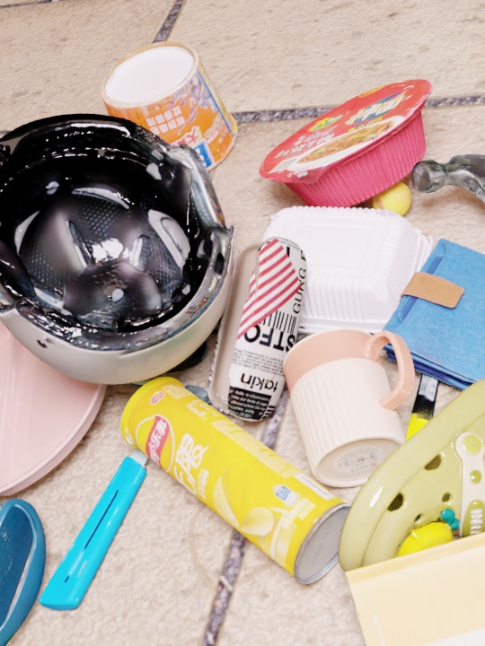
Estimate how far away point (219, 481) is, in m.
0.64
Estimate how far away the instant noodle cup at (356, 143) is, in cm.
84.3
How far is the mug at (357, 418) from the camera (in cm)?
66.8
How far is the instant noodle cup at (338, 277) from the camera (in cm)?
79.5
